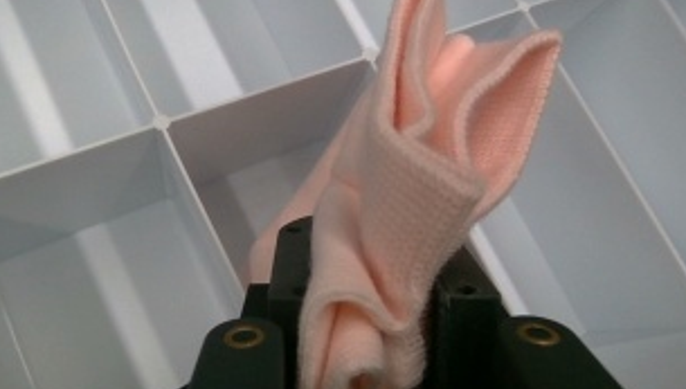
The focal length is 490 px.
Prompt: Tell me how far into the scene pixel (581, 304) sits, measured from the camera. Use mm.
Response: 183 millimeters

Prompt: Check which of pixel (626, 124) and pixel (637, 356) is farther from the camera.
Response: pixel (626, 124)

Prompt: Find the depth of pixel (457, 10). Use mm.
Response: 186 millimeters

